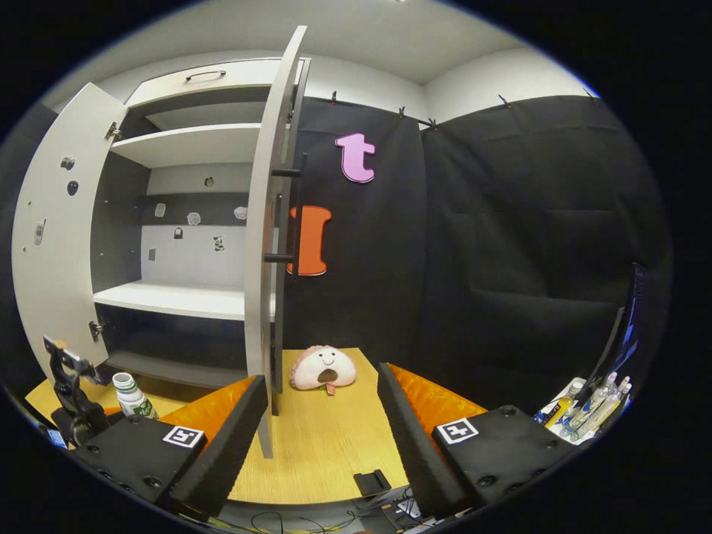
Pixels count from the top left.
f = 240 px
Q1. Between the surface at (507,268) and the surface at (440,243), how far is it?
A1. About 37.4 cm

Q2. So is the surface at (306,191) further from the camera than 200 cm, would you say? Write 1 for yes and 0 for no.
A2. 0

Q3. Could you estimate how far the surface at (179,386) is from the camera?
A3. About 49.3 cm

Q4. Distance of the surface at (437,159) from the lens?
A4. About 112.3 cm

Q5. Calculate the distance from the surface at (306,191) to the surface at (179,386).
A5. About 98.4 cm

